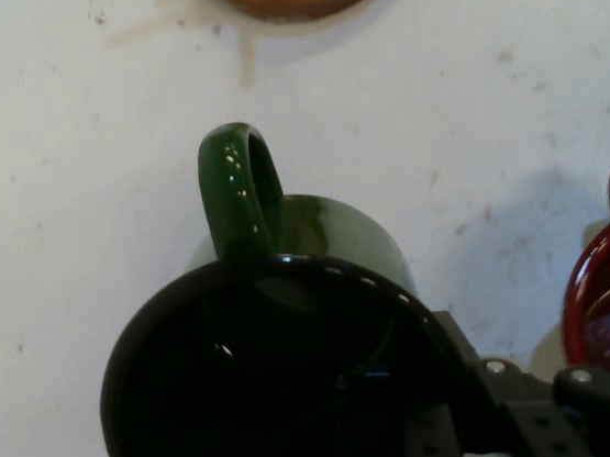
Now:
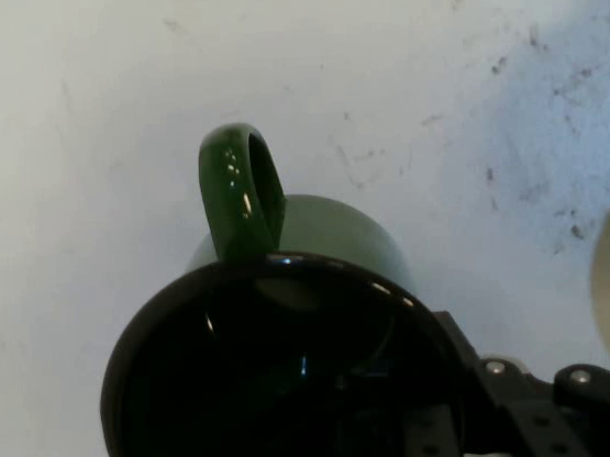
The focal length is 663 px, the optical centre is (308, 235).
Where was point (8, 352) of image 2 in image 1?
[60, 416]
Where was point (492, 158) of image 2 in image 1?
[452, 299]
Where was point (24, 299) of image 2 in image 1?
[80, 374]
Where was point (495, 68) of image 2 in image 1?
[458, 232]
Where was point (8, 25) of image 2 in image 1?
[100, 162]
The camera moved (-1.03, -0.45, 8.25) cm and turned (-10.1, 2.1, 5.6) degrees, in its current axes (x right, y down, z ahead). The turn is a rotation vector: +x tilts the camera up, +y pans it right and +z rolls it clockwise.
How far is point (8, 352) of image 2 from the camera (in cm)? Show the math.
Same point in image 1: (60, 416)
Lens distortion: small
Corrected for the turn = (60, 416) rotated by (10.1, -2.1, -5.6) degrees = (54, 320)
Parallax in x = 54 - 8 = 46 px
Pixels from centre = 54 - 308 = -254 px
Depth = (focal length * move right - pixels from centre * move ahead) / parallax = (663 * (-1.03) - (-254) * 8.25) / 46 = (-682.89 - (-2095.5)) / 46 = 1412.61 / 46 = 30.7 cm
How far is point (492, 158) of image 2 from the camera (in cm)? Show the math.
Same point in image 1: (452, 299)
Lens distortion: small
Corrected for the turn = (452, 299) rotated by (10.1, -2.1, -5.6) degrees = (427, 169)
Parallax in x = 427 - 492 = -65 px
Pixels from centre = 427 - 308 = 119 px
Depth = (focal length * move right - pixels from centre * move ahead) / parallax = (663 * (-1.03) - 119 * 8.25) / (-65) = (-682.89 - 981.75) / (-65) = -1664.64 / (-65) = 25.6 cm
